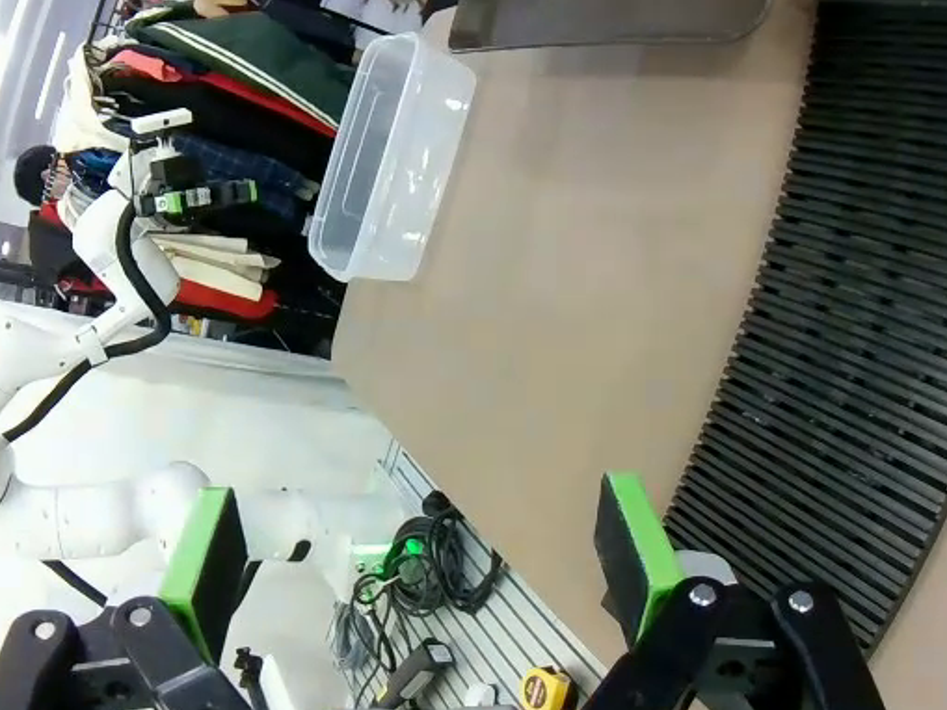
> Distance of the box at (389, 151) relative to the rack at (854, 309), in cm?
Best guess: 56.6 centimeters.
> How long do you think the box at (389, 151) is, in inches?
Around 11.9 inches, longest side.
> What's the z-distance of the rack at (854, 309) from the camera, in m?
About 0.329 meters.
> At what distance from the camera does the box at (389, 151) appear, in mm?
785 millimeters or so.
